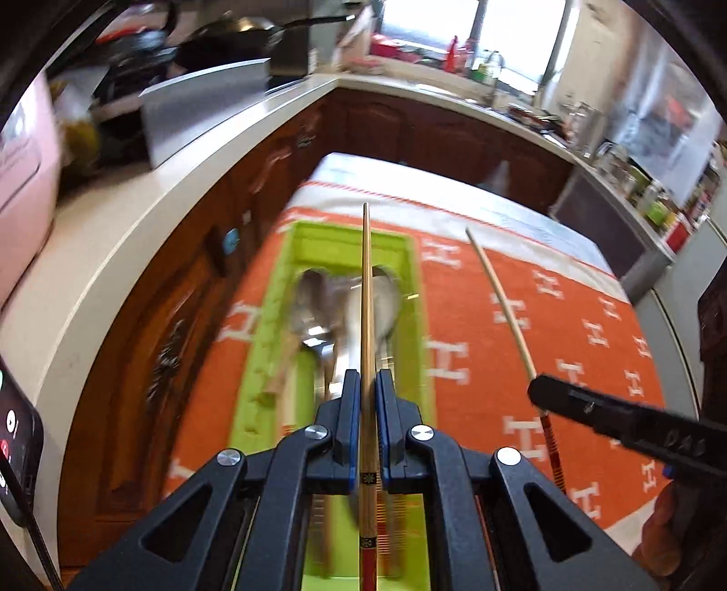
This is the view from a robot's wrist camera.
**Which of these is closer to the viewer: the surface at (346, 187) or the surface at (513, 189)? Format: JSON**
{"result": "surface at (346, 187)"}

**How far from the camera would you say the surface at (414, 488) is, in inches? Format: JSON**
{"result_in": 2.6}

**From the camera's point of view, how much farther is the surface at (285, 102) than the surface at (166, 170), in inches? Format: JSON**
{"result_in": 7.8}

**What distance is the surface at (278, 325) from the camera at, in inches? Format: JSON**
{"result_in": 8.6}

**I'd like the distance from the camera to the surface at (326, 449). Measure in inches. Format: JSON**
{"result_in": 3.0}

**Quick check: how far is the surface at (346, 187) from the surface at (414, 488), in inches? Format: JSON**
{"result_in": 15.7}

